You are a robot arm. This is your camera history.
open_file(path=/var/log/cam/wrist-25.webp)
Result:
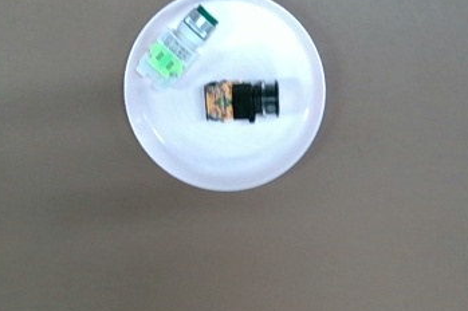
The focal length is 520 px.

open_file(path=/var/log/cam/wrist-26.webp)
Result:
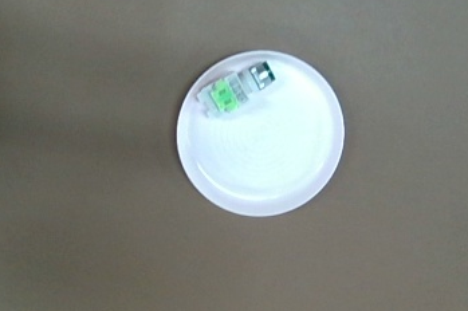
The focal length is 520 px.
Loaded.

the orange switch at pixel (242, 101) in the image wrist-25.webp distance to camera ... 46.6 cm
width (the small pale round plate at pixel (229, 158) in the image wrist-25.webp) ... 18.6 cm
